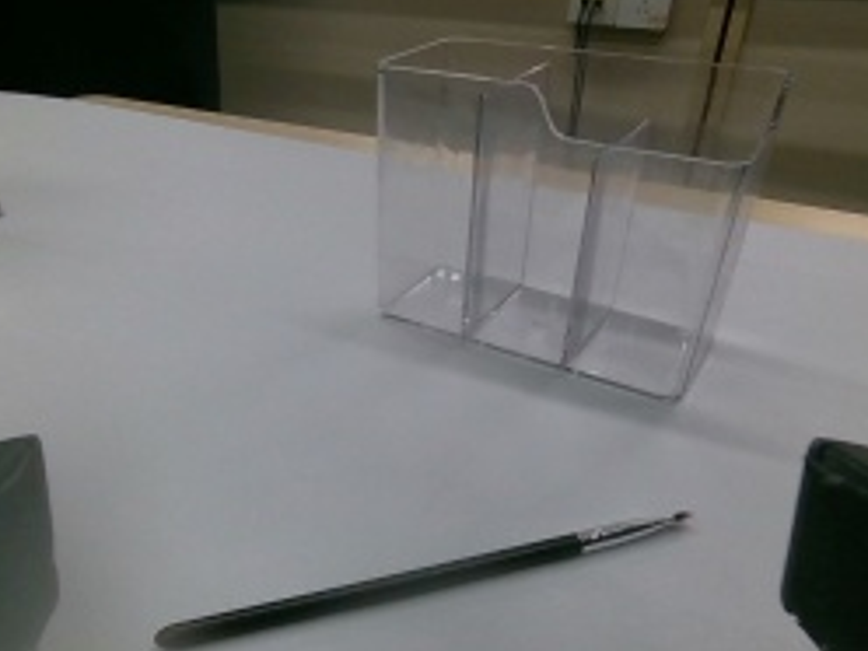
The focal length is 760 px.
estimated width of the organizer:
12.5 cm
range to the organizer:
24.1 cm
